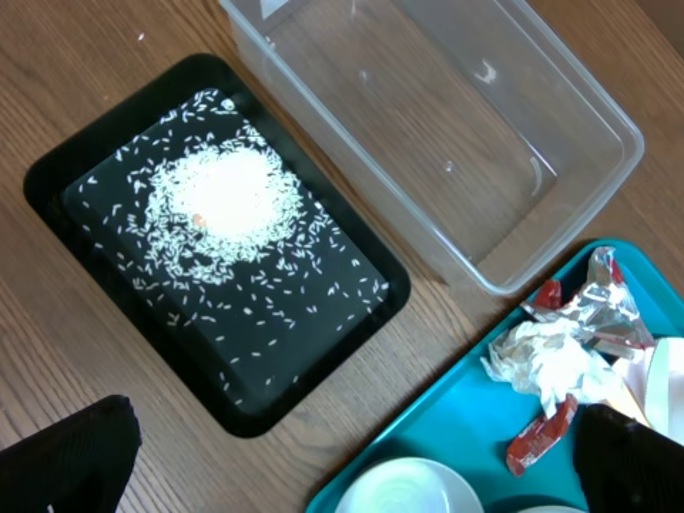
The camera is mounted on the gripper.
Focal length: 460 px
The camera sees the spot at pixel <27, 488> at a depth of 2.6 in.
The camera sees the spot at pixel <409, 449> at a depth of 15.6 in.
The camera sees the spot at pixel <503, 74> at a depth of 16.4 in.
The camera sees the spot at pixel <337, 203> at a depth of 16.2 in.
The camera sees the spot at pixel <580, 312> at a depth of 15.8 in.
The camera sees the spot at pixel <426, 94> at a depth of 17.6 in.
